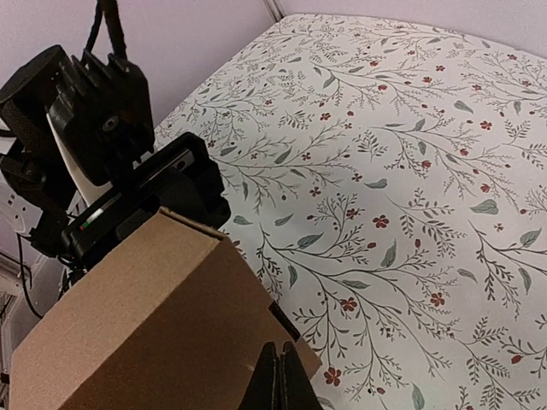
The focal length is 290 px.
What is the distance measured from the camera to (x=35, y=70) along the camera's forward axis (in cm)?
12.1

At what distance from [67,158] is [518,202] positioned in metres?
0.384

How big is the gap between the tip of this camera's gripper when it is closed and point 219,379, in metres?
0.025

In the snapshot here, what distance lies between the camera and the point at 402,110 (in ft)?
1.218

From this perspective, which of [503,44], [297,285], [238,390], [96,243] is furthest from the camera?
[503,44]

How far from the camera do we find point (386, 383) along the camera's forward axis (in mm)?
216

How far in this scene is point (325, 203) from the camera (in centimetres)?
34.5

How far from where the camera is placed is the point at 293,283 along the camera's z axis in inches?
12.18

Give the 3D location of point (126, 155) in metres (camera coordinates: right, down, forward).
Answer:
(-0.060, -0.020, 0.107)

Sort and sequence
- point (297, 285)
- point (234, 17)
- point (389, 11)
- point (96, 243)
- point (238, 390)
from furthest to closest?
point (234, 17), point (389, 11), point (297, 285), point (96, 243), point (238, 390)

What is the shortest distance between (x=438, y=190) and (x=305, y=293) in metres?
0.186

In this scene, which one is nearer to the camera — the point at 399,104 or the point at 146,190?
the point at 146,190

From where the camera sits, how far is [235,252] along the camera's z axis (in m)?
0.093

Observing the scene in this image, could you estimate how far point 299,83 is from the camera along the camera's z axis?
49.9 cm

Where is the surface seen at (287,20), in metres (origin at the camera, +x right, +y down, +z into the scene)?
(0.036, -0.500, 0.693)

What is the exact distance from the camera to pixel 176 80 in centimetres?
67.2

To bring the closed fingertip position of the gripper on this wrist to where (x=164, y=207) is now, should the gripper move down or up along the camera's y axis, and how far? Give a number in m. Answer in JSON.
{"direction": "up", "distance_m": 0.051}

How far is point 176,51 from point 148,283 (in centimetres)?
71.2

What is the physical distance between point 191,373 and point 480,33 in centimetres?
63.0

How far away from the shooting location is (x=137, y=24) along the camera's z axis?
536 millimetres

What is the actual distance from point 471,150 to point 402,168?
93 millimetres

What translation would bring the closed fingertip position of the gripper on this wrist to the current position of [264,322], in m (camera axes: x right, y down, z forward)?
(-0.005, -0.007, 0.013)

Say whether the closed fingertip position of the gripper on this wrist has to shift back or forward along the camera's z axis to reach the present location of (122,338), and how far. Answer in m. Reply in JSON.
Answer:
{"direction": "back", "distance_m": 0.023}

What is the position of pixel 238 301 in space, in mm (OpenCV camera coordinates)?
(-12, 34, 95)

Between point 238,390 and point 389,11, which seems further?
point 389,11

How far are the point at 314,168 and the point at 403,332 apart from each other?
0.758 feet

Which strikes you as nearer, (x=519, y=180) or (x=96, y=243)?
(x=96, y=243)
